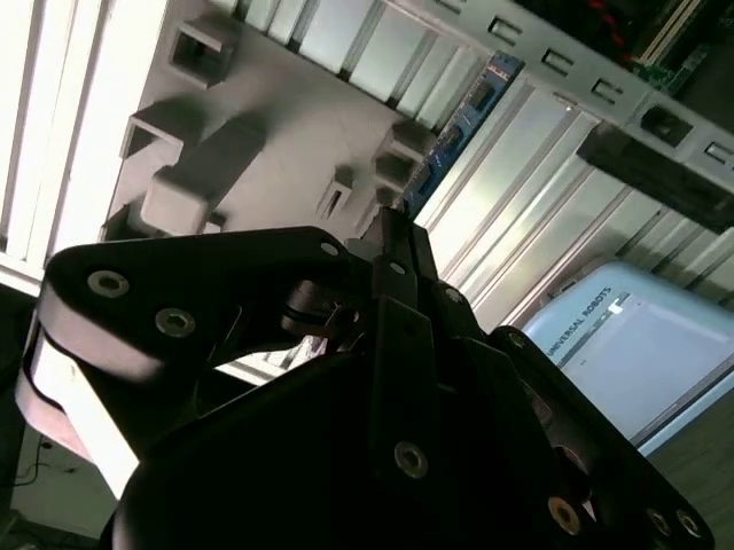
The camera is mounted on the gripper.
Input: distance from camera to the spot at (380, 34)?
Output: 0.308 meters
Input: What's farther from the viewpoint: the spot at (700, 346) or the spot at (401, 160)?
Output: the spot at (700, 346)
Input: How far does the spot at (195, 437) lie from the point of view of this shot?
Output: 0.062 meters
